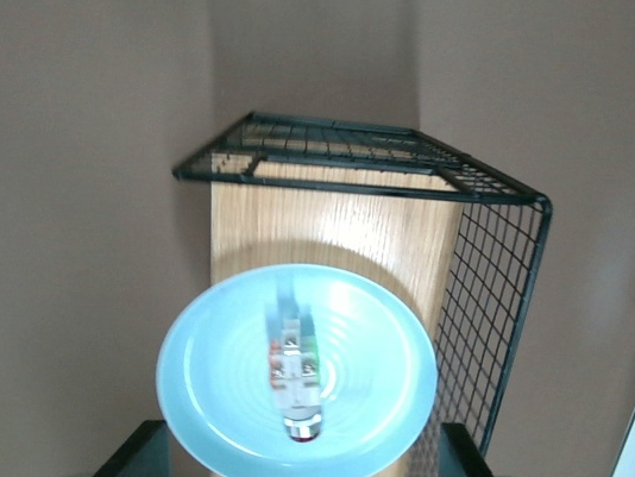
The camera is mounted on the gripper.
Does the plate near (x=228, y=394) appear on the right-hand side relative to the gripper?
Nope
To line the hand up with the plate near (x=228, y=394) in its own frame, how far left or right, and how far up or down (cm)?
6.4 cm to the left, 3.7 cm down
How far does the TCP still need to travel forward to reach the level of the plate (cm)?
15.9 cm
